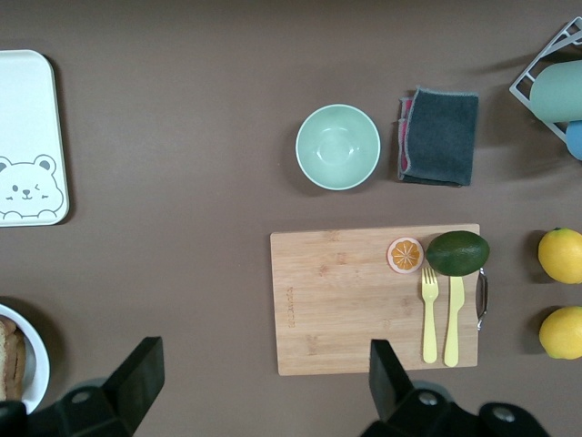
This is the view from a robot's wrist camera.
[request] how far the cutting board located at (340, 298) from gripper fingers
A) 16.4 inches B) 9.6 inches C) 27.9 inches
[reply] A)
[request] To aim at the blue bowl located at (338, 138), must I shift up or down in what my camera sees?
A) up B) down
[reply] A)
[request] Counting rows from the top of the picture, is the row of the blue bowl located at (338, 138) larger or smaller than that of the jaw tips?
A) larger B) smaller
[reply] B)
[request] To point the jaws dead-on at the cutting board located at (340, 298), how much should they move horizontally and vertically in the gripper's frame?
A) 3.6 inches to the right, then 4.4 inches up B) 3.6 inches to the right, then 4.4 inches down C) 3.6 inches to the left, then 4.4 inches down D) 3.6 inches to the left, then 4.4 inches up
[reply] B)
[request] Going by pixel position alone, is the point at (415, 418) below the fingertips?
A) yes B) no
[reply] A)
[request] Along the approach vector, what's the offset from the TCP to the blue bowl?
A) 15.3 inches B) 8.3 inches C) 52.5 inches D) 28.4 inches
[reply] A)
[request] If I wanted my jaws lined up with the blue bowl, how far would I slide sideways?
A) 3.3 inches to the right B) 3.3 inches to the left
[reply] A)
